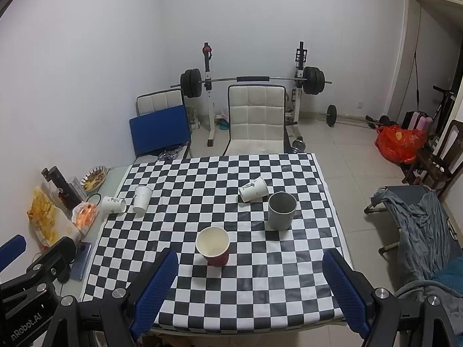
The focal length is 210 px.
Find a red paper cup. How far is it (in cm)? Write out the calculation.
Position in the image: (213, 246)
Edges: (195, 247), (229, 247)
Apparent size = 229 - 195 = 34 px
True size ≈ 8.9 cm
Distance = focal length × true size / apparent size = 210 × 8.9 / 34 = 55.0 cm
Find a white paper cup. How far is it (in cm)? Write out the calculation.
Position in the image: (252, 189)
Edges: (241, 197), (266, 184)
Apparent size = √((266 - 241)² + (197 - 184)²) = 28 px
True size ≈ 9.6 cm
Distance = focal length × true size / apparent size = 210 × 9.6 / 28 = 72.0 cm
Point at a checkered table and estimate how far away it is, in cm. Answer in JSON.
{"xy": [251, 301], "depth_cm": 50.8}
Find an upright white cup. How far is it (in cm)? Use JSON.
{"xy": [142, 199], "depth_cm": 69.4}
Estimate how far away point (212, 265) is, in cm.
58.2
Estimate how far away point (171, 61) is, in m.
1.931
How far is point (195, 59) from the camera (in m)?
1.957
